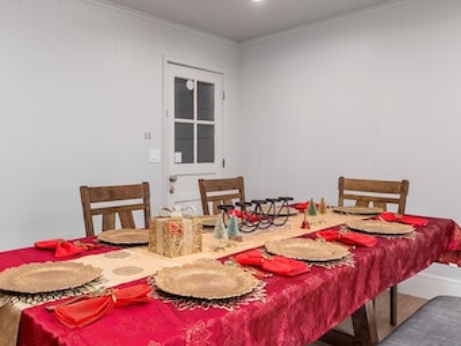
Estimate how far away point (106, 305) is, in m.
0.976
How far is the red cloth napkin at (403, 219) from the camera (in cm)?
212.9
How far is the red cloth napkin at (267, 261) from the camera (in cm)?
131.6
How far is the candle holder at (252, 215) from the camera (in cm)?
199.5
